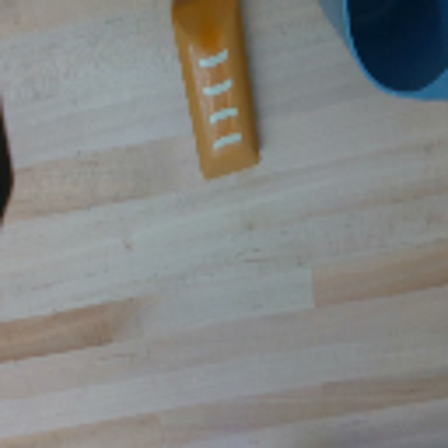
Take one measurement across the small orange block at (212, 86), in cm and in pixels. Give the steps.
Real size ≈ 4.8 cm
Endpoints: (185, 90), (251, 82)
Apparent size = √((251 − 185)² + (90 − 82)²) = 66 px
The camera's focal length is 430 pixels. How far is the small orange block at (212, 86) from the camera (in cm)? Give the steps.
Distance from the camera = focal length × real size / apparent size = 430 × 4.8 / 66 = 31.3 cm
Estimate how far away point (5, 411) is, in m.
0.457
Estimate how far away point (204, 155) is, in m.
0.331
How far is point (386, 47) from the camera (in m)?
0.275
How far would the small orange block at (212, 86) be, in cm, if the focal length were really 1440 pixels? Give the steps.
Distance from the camera = focal length × real size / apparent size = 1440 × 4.8 / 66 = 104.7 cm
